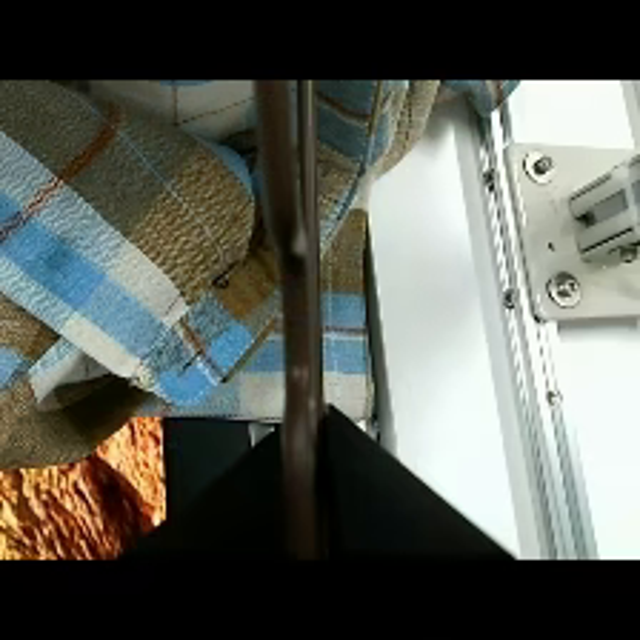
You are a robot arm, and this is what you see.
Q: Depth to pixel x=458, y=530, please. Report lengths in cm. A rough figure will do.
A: 12
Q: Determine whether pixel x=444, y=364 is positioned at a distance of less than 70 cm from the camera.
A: Yes
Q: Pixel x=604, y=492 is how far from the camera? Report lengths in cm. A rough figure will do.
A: 34
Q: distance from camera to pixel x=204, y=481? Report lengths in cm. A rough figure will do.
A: 30
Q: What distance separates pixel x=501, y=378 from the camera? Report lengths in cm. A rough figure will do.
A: 34
